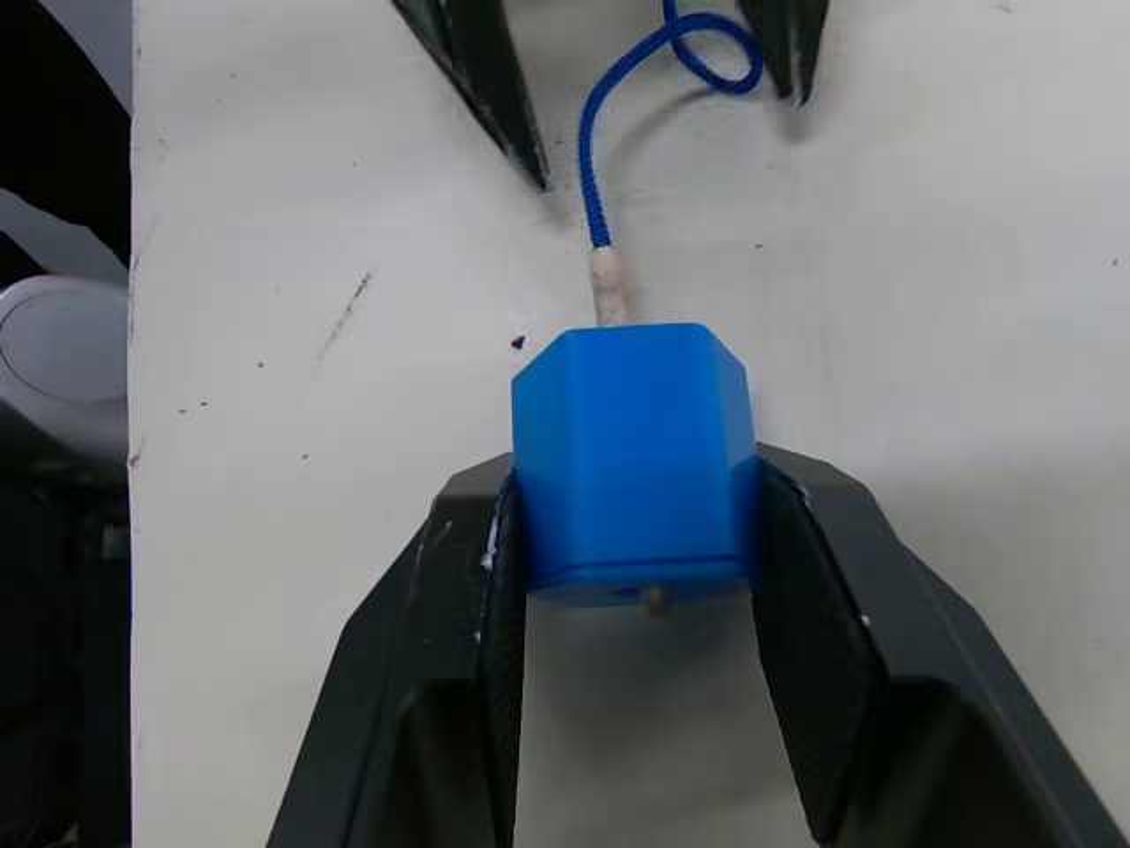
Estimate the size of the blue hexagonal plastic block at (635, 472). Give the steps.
Actual size ≈ 3.1 cm
Edge pixels: (628, 328), (641, 589)
Size in pixels = √((641 - 628)² + (589 - 328)²) = 261 px
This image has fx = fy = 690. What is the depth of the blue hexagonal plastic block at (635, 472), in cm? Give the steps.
Depth = focal length × actual size / size in pixels = 690 × 3.1 / 261 = 8.2 cm
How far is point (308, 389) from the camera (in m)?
0.118
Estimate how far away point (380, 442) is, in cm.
11.3
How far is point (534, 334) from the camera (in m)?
0.115
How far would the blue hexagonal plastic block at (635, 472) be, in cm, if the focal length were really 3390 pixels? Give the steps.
Depth = focal length × actual size / size in pixels = 3390 × 3.1 / 261 = 40.3 cm
